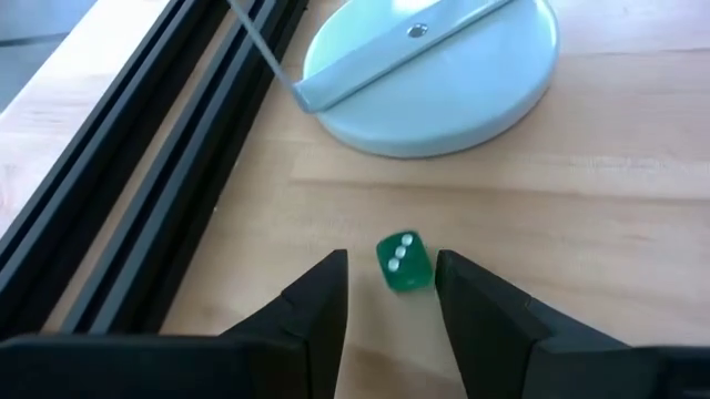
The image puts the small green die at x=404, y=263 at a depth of 0.11 m.
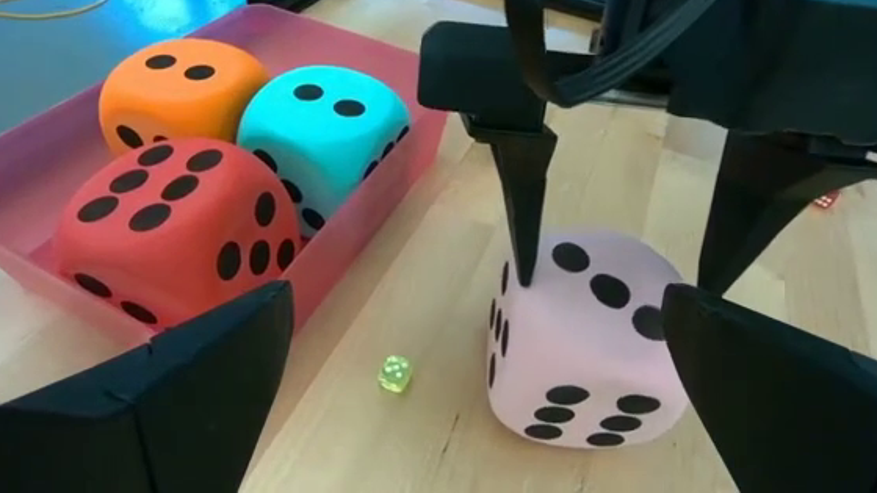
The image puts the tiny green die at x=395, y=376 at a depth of 0.26 m.
